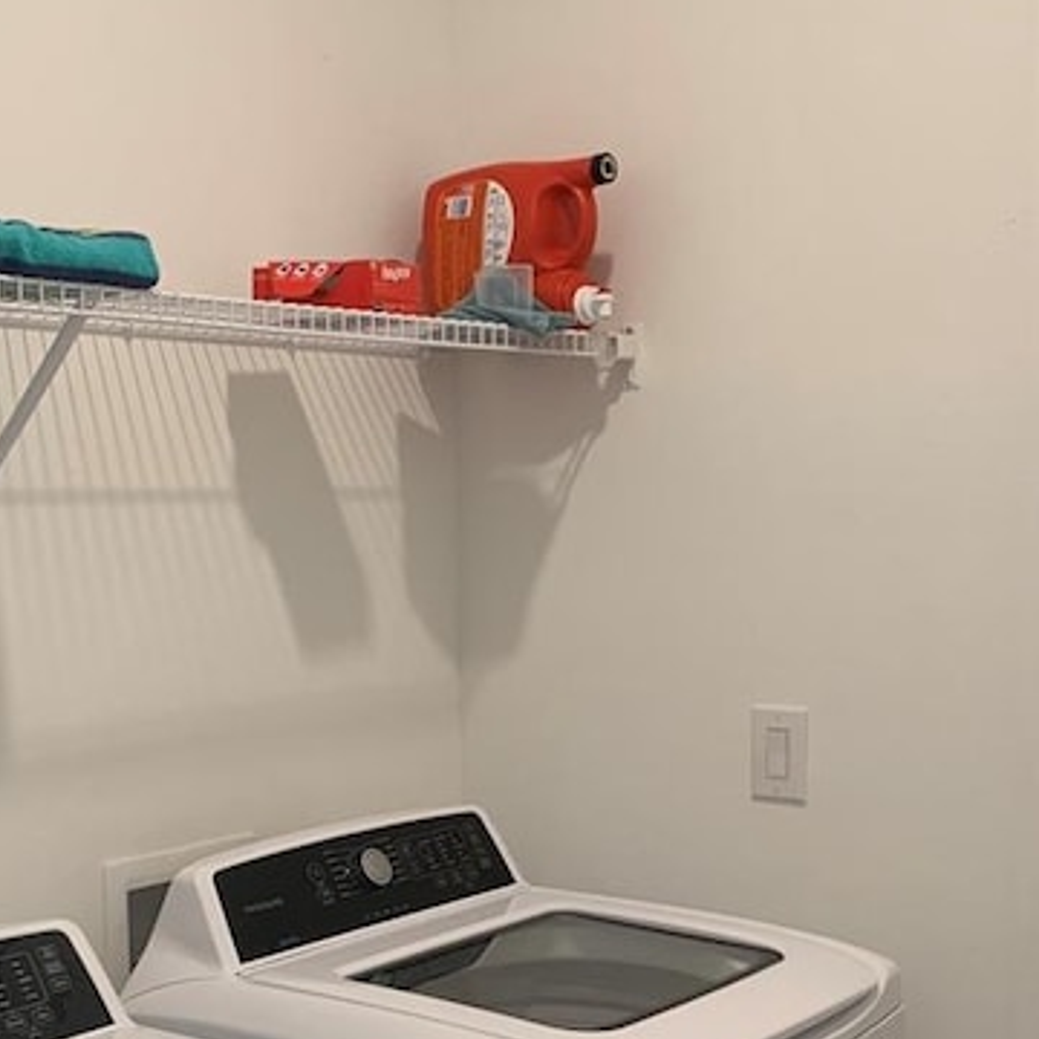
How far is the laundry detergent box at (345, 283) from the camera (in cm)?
226.8
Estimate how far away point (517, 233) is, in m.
2.455
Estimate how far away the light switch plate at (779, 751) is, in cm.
245.3
